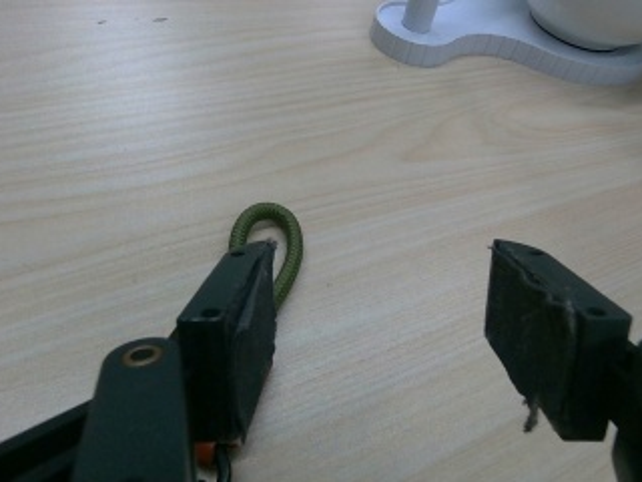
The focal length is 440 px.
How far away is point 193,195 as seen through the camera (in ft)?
0.65

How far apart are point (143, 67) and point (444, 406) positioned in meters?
0.23

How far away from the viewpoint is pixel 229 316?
0.07 metres

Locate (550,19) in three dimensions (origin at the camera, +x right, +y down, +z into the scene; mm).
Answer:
(162, -157, 296)

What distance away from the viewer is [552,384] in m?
0.07

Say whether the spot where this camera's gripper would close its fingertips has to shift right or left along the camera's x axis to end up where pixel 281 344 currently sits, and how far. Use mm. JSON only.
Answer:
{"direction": "left", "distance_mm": 31}

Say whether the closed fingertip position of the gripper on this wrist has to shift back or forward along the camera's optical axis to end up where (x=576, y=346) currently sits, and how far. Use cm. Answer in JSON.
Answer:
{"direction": "back", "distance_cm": 4.6}

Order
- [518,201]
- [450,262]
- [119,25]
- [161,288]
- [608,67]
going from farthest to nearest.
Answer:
[608,67] → [119,25] → [518,201] → [450,262] → [161,288]

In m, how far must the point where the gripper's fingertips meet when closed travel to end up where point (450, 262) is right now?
0.09

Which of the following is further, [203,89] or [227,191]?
[203,89]

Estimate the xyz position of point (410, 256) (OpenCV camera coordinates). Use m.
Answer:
(0.040, 0.007, 0.195)

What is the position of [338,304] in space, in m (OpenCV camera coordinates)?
(0.007, 0.026, 0.176)

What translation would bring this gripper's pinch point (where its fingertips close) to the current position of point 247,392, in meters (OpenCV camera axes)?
(-0.029, 0.019, -0.035)

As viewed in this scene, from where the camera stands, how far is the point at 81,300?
0.16 meters

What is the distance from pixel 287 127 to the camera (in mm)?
232

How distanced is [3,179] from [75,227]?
40mm

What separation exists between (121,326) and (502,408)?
14.4cm

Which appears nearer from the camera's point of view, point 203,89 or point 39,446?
point 39,446

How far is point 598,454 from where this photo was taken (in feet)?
0.51

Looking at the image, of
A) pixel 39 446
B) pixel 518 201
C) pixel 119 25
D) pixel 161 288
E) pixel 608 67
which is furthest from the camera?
pixel 608 67

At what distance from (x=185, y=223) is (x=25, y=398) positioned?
82mm

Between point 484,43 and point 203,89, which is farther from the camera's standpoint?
point 484,43

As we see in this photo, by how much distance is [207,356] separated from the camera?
7.1 centimetres

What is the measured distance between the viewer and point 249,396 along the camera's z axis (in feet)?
0.26

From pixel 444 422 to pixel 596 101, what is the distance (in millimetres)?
263

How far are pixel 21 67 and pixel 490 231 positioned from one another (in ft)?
0.82

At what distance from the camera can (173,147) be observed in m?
0.21
